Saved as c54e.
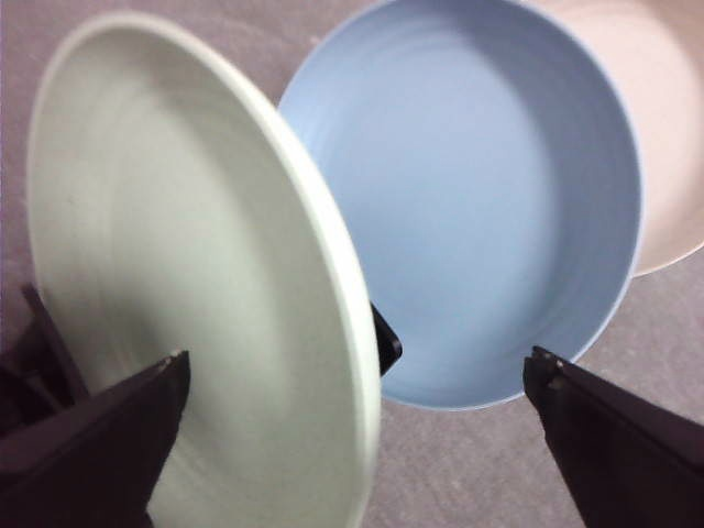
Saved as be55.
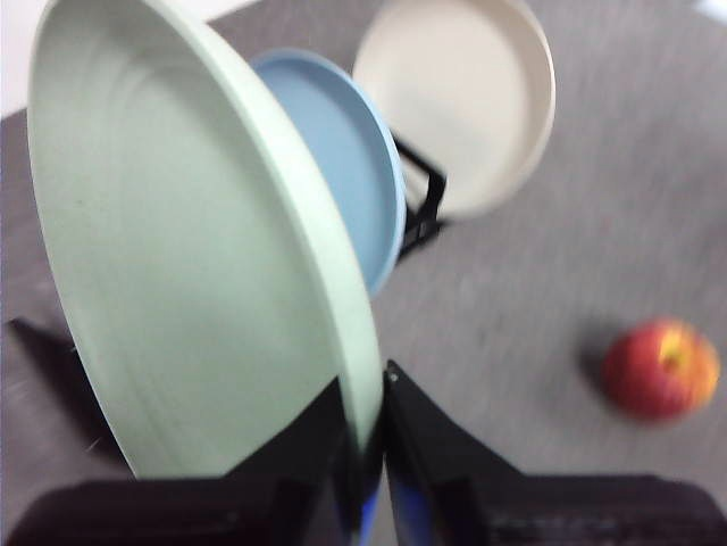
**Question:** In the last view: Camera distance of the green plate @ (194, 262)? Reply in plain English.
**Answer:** Its depth is about 17.1 cm.

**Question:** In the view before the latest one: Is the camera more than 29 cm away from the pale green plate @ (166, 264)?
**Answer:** no

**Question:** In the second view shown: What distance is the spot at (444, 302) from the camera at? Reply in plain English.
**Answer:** It's about 45.9 cm away.

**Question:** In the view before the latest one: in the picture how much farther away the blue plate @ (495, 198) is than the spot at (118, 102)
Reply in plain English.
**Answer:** Depth difference is 5.4 cm.

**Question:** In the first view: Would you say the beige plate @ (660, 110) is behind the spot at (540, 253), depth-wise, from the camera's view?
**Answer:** yes

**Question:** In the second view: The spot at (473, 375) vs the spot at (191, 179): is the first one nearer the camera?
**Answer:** no

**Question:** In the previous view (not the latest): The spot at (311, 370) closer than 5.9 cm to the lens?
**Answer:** no

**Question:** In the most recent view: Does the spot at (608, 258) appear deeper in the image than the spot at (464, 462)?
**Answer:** yes

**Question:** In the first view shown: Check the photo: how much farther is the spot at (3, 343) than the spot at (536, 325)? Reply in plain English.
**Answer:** The spot at (3, 343) is farther by 4.6 cm.

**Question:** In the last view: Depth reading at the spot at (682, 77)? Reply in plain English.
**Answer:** Depth: 61.6 cm.

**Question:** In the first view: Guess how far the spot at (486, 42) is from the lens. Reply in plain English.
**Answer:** Depth: 23.3 cm.

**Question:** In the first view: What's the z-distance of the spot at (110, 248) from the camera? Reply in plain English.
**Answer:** Approximately 22.1 cm.

